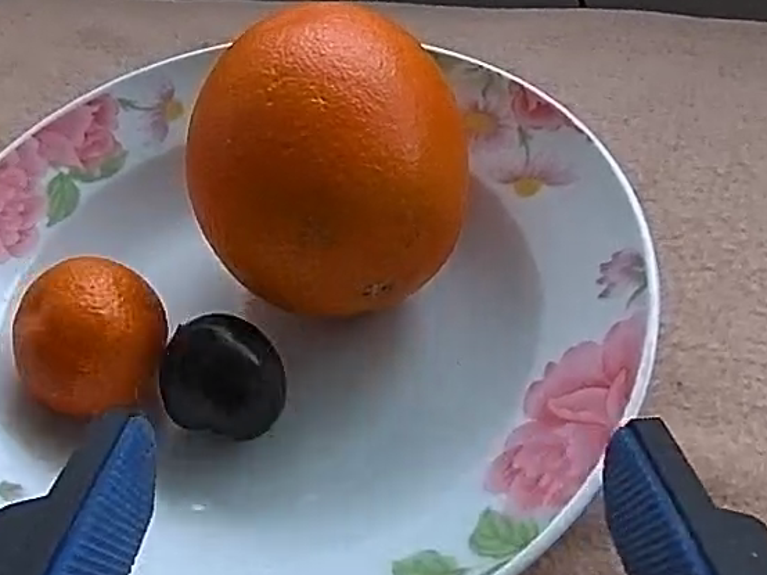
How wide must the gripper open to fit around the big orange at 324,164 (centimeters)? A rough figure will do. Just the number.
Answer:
6
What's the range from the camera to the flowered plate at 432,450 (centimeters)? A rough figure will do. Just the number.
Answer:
17
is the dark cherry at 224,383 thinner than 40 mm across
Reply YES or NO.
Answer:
YES
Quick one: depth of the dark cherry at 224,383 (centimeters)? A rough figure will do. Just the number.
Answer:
17
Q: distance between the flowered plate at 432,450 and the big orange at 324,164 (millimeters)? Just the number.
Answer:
63
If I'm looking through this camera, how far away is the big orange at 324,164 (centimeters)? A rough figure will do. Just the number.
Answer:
17
